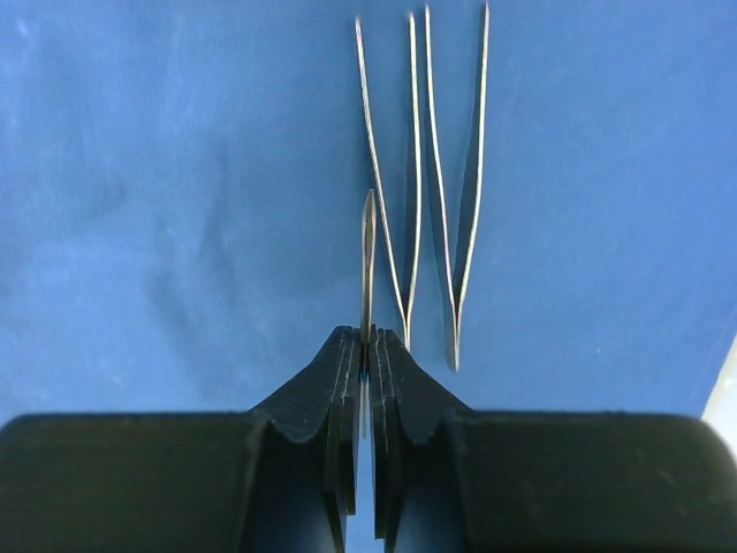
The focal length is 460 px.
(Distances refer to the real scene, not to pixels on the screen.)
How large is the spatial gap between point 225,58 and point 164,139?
0.029 metres

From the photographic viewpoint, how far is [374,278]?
17.1 cm

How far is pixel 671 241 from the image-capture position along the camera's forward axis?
21.0cm

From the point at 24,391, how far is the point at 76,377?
16mm

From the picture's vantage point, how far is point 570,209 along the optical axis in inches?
7.24

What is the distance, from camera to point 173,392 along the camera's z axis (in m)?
0.166

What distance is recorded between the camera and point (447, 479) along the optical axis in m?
0.037

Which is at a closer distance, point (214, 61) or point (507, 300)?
point (214, 61)

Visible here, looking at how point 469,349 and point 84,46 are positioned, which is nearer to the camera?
point 84,46

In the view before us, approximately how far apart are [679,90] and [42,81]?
0.216 metres

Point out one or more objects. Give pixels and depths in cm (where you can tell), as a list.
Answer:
- cloth (173, 207): 13.8 cm
- thin metal instrument (367, 254)

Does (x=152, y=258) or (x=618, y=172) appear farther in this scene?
(x=618, y=172)

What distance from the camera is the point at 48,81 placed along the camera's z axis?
116mm

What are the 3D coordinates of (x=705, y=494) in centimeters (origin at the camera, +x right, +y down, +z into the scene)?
(2.2, 1.4, 2.9)

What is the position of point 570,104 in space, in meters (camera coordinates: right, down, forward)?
(0.074, -0.062, 0.163)

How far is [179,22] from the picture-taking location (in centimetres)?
11.9

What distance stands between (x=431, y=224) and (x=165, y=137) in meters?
0.093

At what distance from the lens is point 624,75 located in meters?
0.165
